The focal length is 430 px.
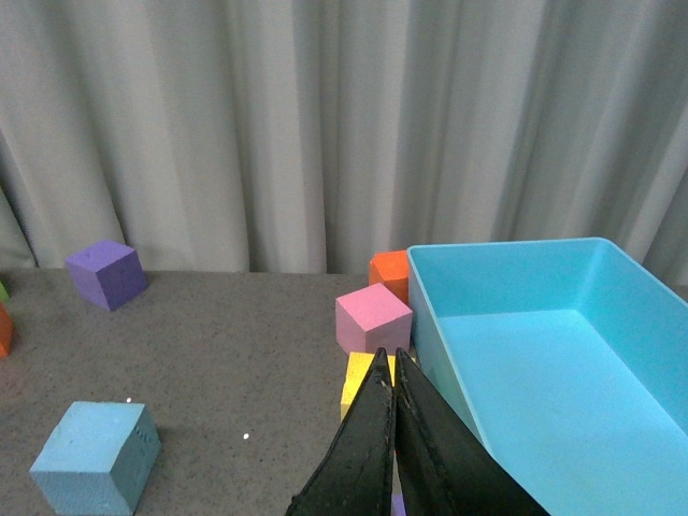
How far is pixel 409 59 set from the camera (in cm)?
48.1

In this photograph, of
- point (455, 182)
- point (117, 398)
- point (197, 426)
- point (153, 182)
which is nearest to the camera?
point (197, 426)

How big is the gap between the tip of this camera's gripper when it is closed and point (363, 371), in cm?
27.9

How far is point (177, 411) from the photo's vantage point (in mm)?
412

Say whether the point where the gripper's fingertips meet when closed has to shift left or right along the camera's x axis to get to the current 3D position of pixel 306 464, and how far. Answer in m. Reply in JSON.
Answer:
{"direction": "left", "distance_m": 0.040}

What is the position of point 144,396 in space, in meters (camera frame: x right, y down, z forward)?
(-0.202, 0.134, 0.429)

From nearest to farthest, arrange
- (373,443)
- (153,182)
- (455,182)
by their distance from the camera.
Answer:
1. (373,443)
2. (153,182)
3. (455,182)

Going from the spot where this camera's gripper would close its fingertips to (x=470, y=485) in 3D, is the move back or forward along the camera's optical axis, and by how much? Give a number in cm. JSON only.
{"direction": "back", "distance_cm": 3.9}

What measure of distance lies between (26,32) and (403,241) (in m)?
0.502

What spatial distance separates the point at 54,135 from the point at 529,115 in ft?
1.896

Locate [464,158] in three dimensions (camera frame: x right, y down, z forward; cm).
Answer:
(16.0, -13.9, 56.9)

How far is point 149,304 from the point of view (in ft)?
1.817

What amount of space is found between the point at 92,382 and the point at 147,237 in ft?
0.761

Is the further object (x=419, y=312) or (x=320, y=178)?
(x=320, y=178)

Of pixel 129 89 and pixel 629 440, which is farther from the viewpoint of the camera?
pixel 129 89

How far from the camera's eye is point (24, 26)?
1.449ft

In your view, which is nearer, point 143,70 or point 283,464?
point 283,464

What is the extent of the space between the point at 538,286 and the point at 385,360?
48.0cm

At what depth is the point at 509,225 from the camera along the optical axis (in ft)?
2.038

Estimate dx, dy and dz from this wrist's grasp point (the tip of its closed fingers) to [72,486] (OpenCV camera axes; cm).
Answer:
(-20.3, 13.8, 20.4)

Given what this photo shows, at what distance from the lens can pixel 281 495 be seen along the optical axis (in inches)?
13.48

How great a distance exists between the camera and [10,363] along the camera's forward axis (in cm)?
46.5

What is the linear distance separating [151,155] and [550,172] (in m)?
0.528

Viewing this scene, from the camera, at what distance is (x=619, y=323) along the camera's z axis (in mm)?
467

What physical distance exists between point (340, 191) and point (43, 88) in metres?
0.367

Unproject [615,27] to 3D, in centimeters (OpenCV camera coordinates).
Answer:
(29.9, -26.0, 46.8)

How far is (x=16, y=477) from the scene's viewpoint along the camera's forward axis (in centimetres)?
35.5
